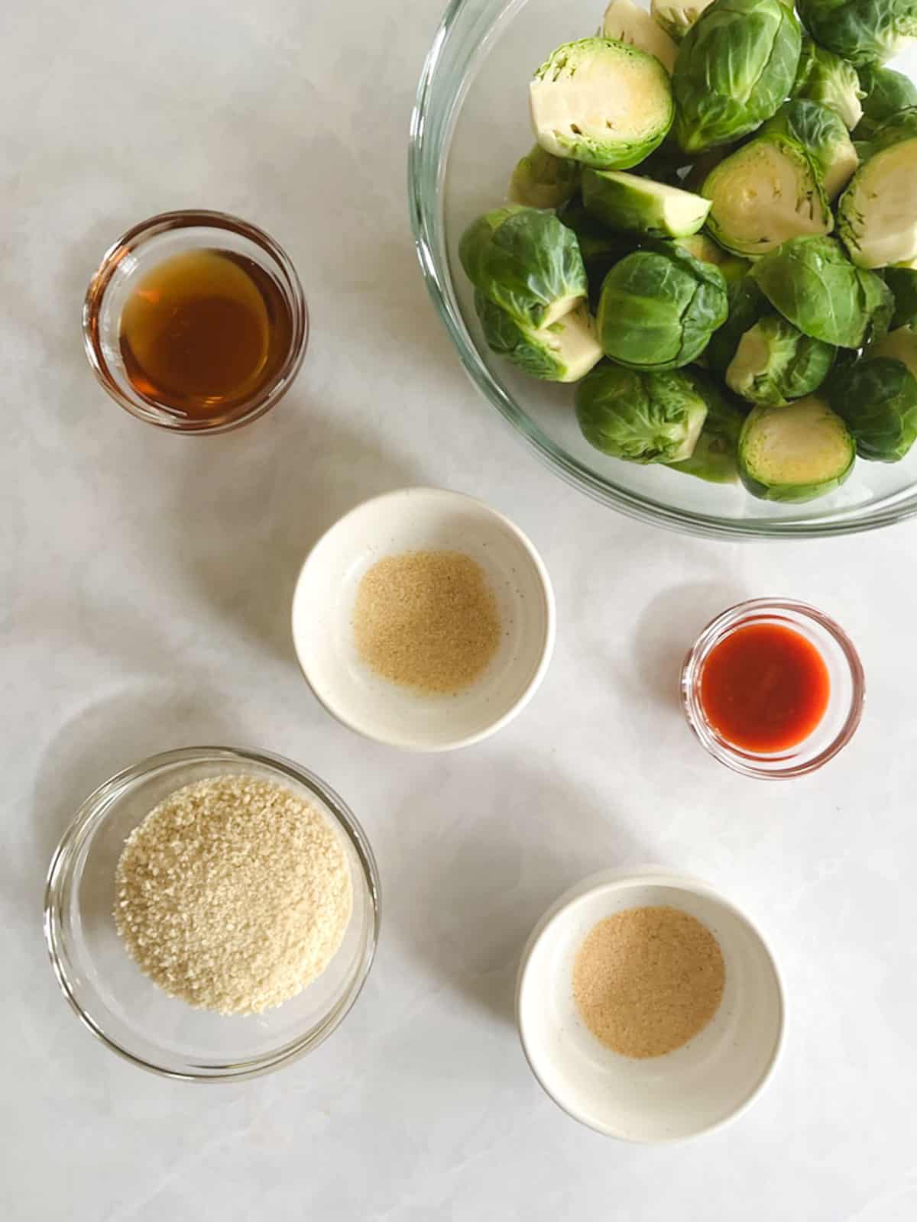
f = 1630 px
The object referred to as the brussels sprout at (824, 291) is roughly 0.03 metres long.
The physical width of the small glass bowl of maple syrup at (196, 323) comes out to 0.06 metres.
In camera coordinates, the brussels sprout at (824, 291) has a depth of 0.39 metres.
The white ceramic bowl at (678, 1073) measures 0.08 metres across.
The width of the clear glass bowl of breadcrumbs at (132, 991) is 0.10 metres.
